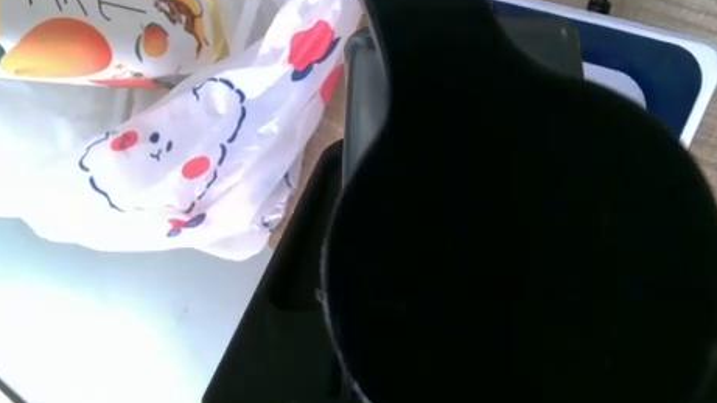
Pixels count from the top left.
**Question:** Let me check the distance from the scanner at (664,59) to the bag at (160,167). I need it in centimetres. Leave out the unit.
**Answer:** 22.1

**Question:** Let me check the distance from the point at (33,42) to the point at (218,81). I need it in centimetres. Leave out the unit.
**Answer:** 7.5

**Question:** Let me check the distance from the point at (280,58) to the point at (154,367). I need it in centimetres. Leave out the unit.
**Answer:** 134.5

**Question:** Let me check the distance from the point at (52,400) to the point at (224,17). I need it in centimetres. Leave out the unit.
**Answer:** 169.6

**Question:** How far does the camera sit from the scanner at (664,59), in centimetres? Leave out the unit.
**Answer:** 15.1

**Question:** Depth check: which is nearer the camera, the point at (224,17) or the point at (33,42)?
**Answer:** point at (33,42)

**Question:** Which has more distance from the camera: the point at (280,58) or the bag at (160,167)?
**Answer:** bag at (160,167)

